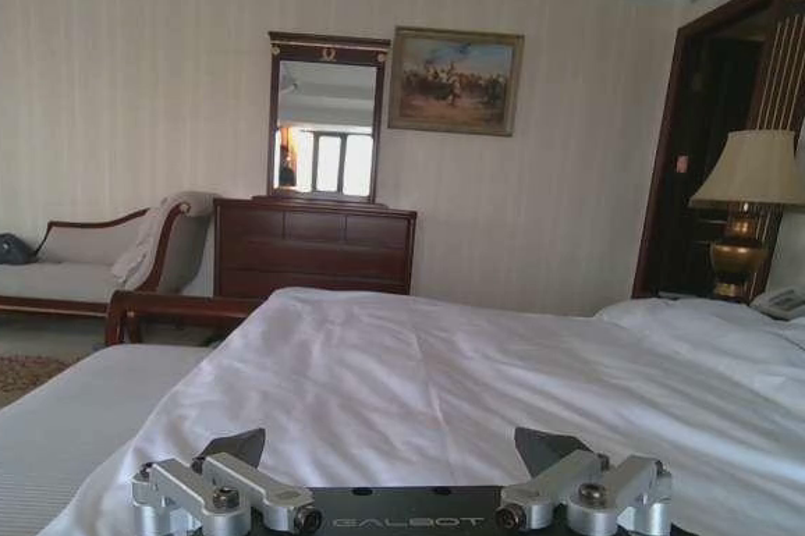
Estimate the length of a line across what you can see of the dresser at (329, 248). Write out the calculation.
Physical span ≈ 113.7 cm
Endpoints: (215, 248), (412, 248)
Span in the image = 412 − 215 = 197 px
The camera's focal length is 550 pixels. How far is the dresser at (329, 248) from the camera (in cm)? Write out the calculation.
Distance from the camera = focal length × physical span / span in the image = 550 × 113.7 / 197 = 317.4 cm
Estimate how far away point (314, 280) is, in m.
3.21
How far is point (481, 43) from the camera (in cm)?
337.5
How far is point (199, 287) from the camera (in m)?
3.50
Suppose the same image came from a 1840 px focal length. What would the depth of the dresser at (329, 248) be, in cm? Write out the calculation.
Distance from the camera = focal length × physical span / span in the image = 1840 × 113.7 / 197 = 1062.0 cm
